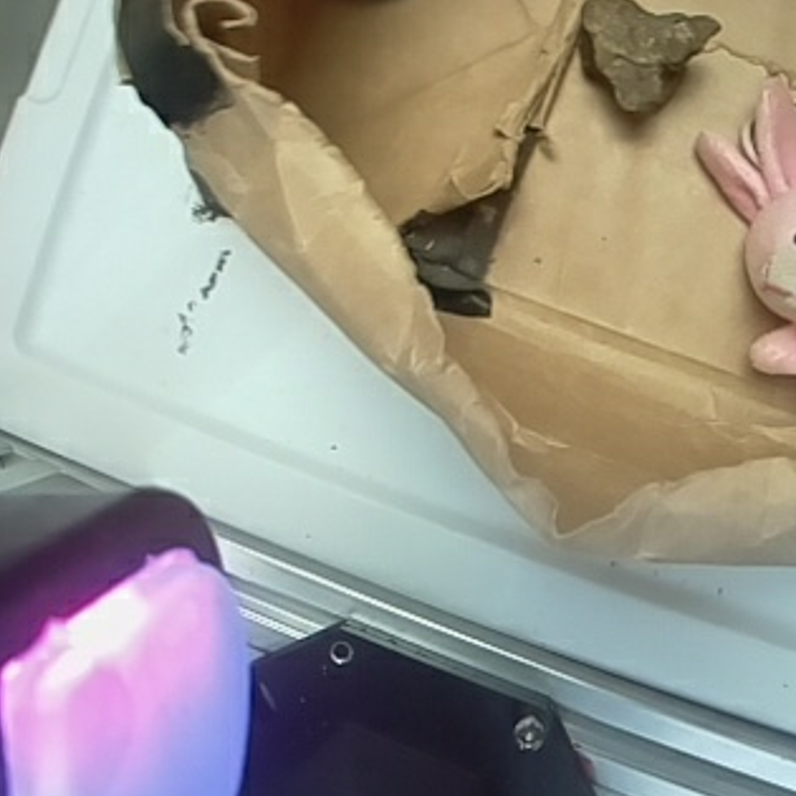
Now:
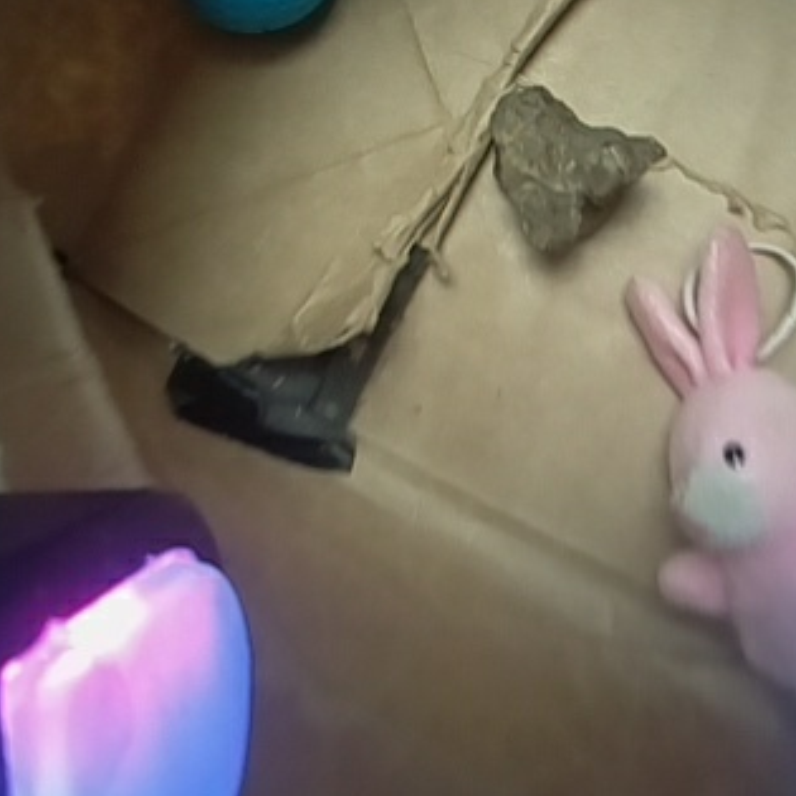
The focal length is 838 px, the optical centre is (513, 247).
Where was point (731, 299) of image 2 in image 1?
[782, 134]
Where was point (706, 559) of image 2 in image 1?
[786, 332]
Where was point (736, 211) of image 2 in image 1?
[774, 75]
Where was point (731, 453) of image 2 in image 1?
out of view
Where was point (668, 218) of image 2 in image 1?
[721, 88]
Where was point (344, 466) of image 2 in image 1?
[484, 312]
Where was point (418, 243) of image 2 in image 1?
[529, 124]
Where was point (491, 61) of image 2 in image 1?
out of view
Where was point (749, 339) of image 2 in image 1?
out of view
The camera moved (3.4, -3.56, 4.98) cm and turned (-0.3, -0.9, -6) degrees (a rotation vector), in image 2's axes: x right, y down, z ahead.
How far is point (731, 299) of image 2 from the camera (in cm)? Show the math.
Same point in image 1: (782, 134)
Lens distortion: small
Corrected for the turn = (782, 134) rotated by (0.3, 0.9, 6) degrees = (807, 159)
Disparity in y = 159 - 299 = -140 px
Pixels from centre = 159 - 247 = -88 px
Depth = (focal length * move down - pixels from centre * move ahead) / disparity = (838 * (-3.56) - (-88) * 4.98) / (-140) = (-2983.28 - (-438.24)) / (-140) = -2545.04 / (-140) = 18.2 cm
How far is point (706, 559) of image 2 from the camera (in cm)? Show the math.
Same point in image 1: (786, 332)
Lens distortion: small
Corrected for the turn = (786, 332) rotated by (0.3, 0.9, 6) degrees = (790, 357)
Disparity in y = 357 - 559 = -202 px
Pixels from centre = 357 - 247 = 110 px
Depth = (focal length * move down - pixels from centre * move ahead) / disparity = (838 * (-3.56) - 110 * 4.98) / (-202) = (-2983.28 - 547.8) / (-202) = -3531.08 / (-202) = 17.5 cm
